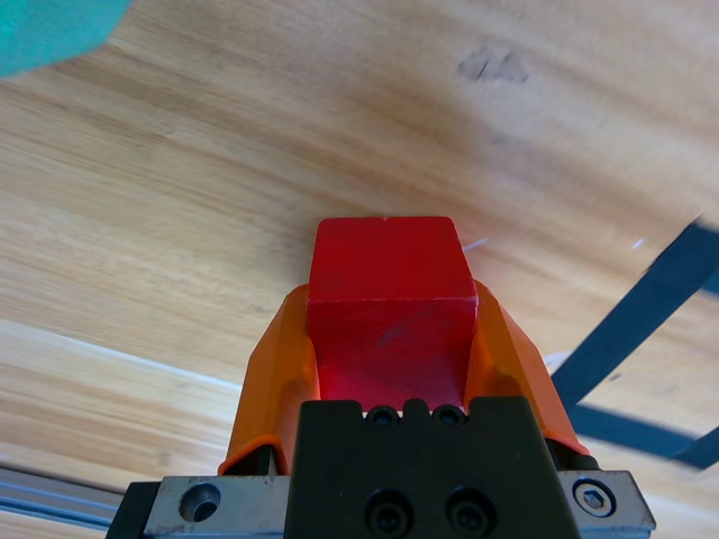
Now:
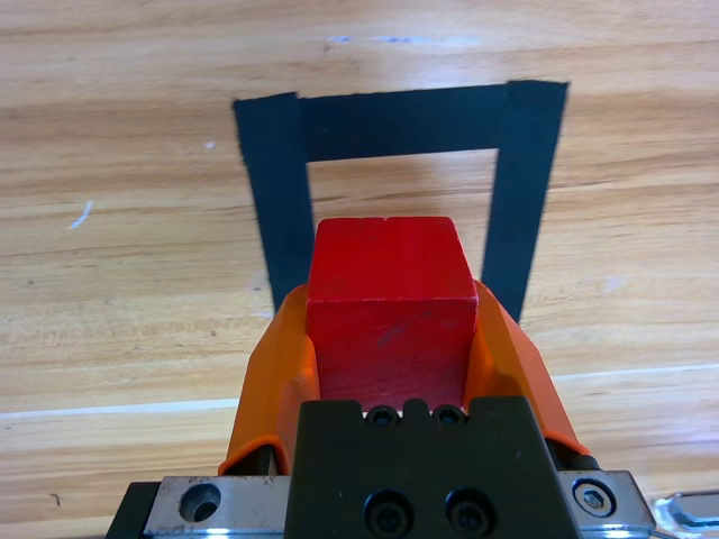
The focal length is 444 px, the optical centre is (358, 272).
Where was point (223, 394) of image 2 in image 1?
hidden
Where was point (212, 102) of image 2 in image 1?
[677, 214]
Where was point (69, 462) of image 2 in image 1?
[210, 433]
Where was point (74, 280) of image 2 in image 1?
hidden
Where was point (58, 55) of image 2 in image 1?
[597, 115]
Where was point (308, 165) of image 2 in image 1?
[693, 293]
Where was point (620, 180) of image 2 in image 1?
out of view
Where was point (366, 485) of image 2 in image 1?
on the gripper
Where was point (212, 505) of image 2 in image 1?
on the gripper
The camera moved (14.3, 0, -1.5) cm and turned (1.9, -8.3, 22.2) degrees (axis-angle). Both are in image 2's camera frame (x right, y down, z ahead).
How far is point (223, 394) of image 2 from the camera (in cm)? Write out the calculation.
In image 1: hidden, so can't triangulate
Estimated depth ≈ 20.2 cm
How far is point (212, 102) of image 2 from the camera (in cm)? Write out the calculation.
In image 1: (677, 214)
Lens distortion: small
Without the rotation = (677, 214) rotated by (-1.9, 8.3, -22.2) degrees = (731, 80)
Shift in x = 731 - 212 = 519 px
Pixels from centre = 731 - 358 = 373 px
Depth = (focal length × move right - pixels from centre × move ahead) / shift = (444 × 14.3 - 373 × (-1.5)) / 519 = (6349.2 - (-559.5)) / 519 = 6908.7 / 519 = 13.3 cm
